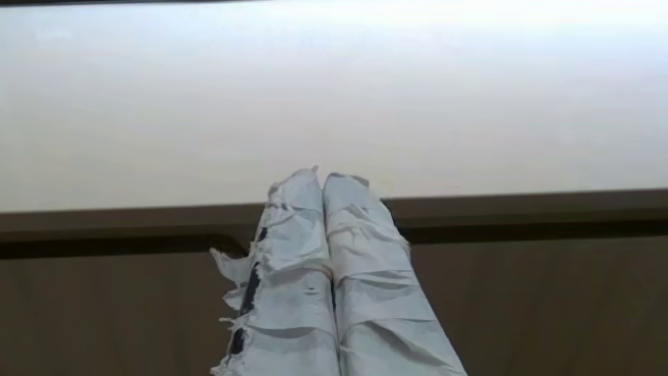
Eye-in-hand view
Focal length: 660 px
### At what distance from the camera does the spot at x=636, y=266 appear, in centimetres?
44.7 cm.

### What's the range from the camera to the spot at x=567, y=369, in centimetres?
50.9 cm.

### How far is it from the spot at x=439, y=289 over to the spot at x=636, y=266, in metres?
approx 0.127 m

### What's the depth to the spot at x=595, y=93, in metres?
Around 0.492 m.

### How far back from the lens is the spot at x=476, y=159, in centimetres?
Roughly 42.5 cm.

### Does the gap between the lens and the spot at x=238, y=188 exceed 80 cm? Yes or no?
No

